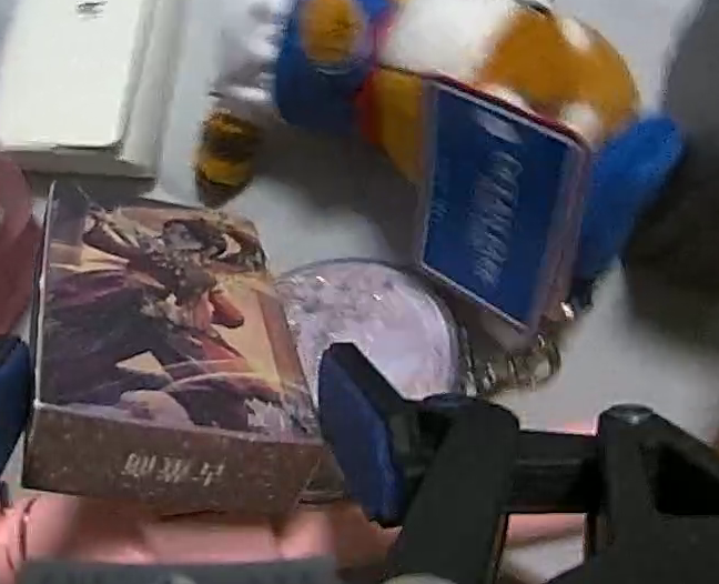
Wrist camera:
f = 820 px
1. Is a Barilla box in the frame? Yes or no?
no
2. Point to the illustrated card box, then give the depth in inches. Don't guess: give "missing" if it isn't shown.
(165,360), 5.5 inches
